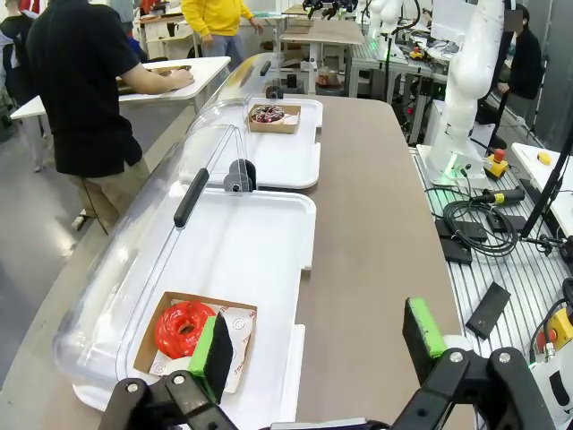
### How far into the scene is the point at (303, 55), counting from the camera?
around 273.5 cm

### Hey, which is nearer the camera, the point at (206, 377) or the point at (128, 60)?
the point at (206, 377)

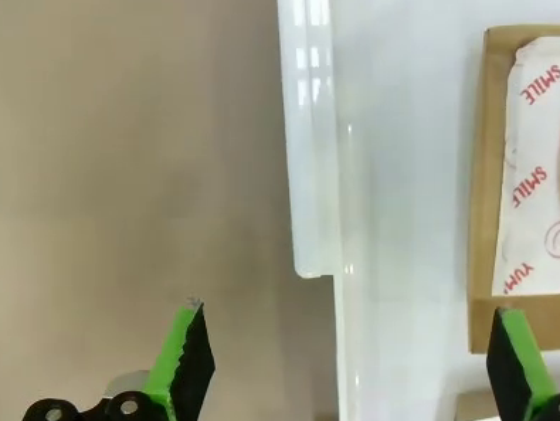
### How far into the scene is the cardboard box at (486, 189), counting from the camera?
around 20.5 cm

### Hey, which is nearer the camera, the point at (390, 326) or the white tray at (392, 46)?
the white tray at (392, 46)

